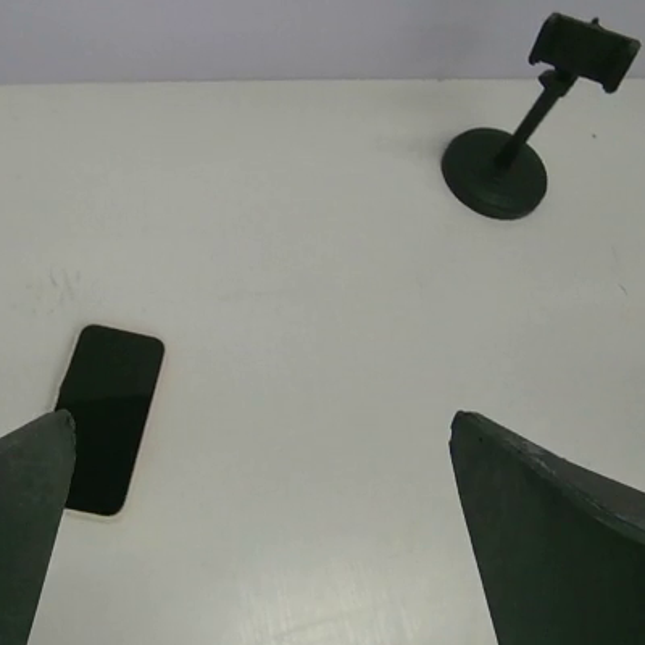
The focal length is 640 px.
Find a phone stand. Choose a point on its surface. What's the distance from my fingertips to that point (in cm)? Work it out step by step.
Where the fingertips would meet: pixel (260, 425), depth ≈ 14.9 cm
Phone stand: pixel (495, 173), depth ≈ 64.4 cm
Forward = object depth - fingertip depth = 64.4 - 14.9 = 49.5 cm
Right of the fingertips ≈ 23.5 cm
Down from the fingertips ≈ -20.0 cm
Total distance = sqrt(forward^2 + right^2 + down^2) = sqrt(49.5^2 + 23.5^2 + (-20.0)^2) = 58.3 cm
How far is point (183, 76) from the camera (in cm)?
64.5
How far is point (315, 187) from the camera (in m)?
0.617
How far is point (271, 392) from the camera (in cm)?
52.0
